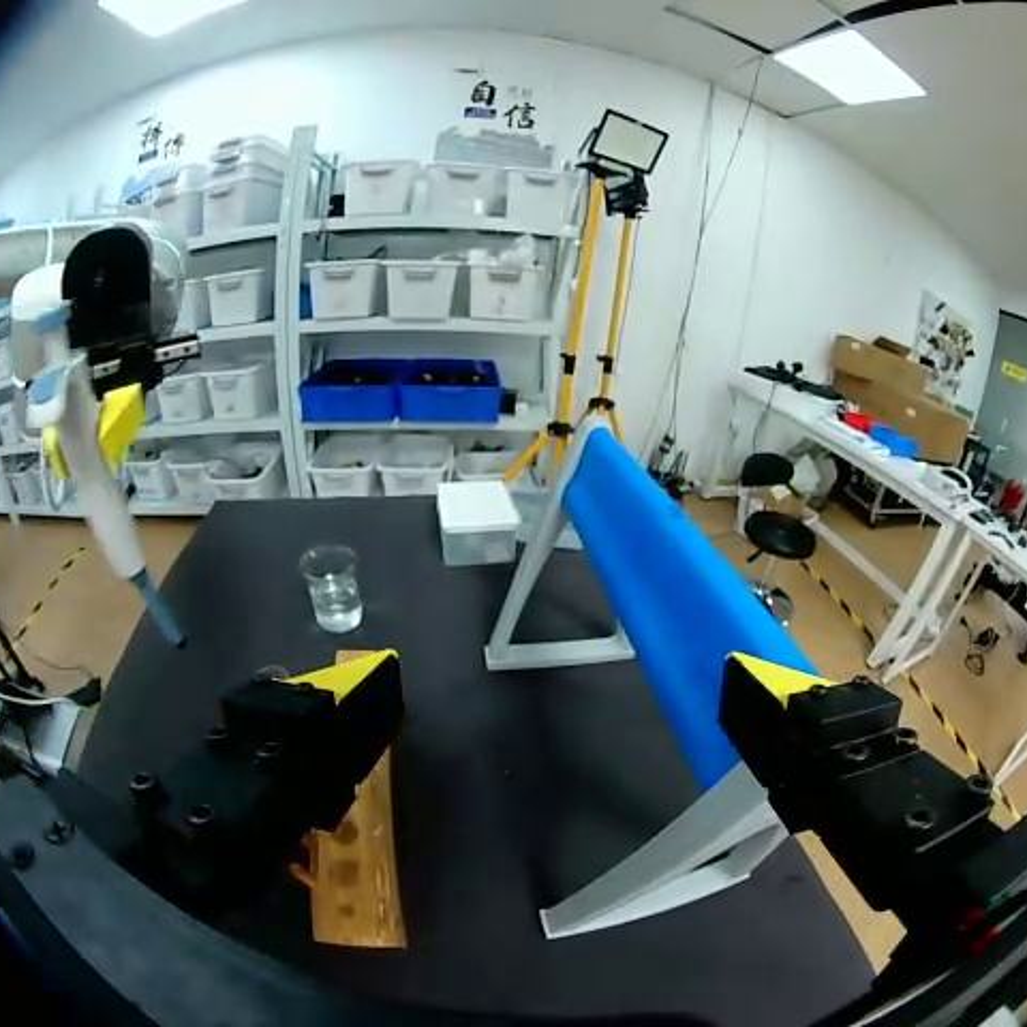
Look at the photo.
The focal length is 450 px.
1. Judging by the image, how wide do you think the white box at [478, 514] is?
10.6 cm.
2. Let me know the depth of the white box at [478, 514].
60.9 cm.
